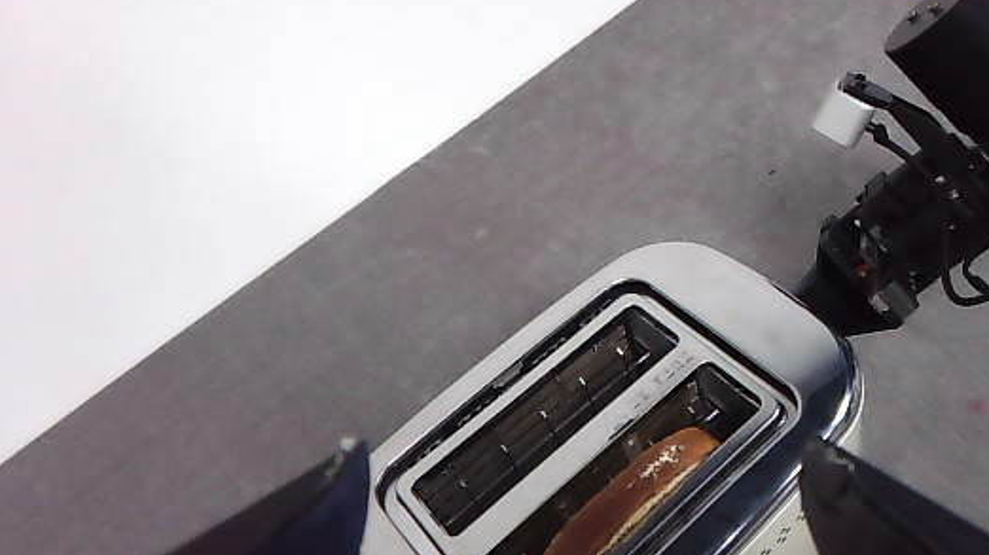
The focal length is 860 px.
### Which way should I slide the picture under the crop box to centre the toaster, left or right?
Left

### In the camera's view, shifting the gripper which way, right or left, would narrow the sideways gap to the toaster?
Right

